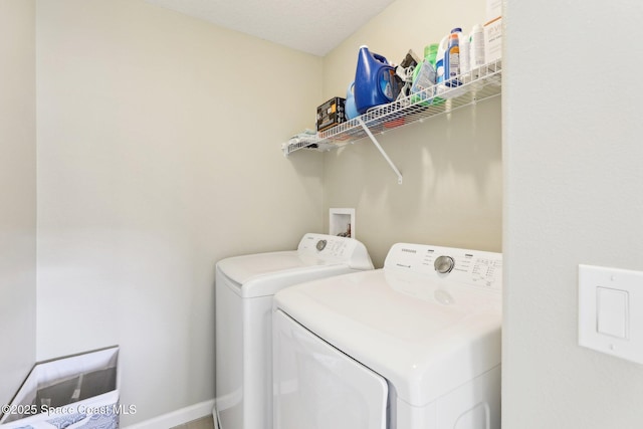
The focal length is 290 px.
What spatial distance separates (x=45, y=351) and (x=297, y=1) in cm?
233

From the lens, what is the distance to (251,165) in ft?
6.63

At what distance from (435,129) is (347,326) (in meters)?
1.12

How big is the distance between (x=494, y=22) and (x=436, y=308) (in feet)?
3.29

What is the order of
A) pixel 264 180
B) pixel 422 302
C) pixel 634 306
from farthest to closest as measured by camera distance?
pixel 264 180 → pixel 422 302 → pixel 634 306

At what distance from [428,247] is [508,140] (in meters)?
0.85

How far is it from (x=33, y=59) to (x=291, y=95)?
1432 mm

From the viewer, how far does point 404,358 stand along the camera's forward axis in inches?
23.9

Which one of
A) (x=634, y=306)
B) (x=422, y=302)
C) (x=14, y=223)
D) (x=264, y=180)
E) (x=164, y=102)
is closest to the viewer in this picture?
(x=634, y=306)

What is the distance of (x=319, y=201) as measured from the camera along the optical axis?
2.31 m

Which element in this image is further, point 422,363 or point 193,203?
point 193,203

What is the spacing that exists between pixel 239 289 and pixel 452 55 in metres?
1.31

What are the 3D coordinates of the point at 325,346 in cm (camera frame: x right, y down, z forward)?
(1, 36, 77)

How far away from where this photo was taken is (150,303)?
1.71m

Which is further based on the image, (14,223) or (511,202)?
(14,223)

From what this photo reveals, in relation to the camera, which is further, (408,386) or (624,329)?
(408,386)

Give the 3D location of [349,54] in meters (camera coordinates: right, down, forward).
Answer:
(0.20, -1.13, 2.03)

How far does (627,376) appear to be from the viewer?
413 mm

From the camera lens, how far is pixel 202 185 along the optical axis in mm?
1849

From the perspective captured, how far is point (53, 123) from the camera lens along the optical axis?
1.47 meters

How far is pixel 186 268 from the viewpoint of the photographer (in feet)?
5.90

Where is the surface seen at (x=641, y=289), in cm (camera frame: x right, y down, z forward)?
(45, 11, 40)

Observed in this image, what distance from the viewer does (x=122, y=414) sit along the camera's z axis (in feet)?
5.39
